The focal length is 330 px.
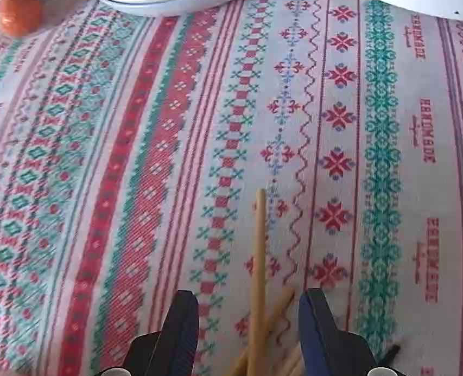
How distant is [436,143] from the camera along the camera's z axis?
190 millimetres

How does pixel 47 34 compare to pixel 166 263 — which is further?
pixel 47 34

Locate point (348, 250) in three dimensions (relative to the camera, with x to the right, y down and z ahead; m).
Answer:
(0.054, 0.029, 0.177)

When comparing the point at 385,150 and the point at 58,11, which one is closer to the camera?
the point at 385,150

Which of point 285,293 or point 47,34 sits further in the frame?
point 47,34

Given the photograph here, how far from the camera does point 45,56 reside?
0.980 feet

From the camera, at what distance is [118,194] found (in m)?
0.219

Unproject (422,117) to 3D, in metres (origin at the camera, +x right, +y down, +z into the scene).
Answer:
(0.106, -0.040, 0.199)

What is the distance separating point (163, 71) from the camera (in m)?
0.255

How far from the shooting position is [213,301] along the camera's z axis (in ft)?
0.595

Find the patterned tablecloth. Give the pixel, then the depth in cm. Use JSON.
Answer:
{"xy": [356, 99], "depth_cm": 21.3}

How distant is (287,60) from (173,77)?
75 millimetres

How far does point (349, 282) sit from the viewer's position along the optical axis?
0.171 meters

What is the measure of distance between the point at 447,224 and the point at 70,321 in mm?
200

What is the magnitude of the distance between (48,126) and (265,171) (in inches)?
6.38

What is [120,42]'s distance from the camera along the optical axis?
0.921 ft

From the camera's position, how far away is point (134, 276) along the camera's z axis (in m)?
0.195

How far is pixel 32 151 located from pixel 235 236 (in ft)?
0.529
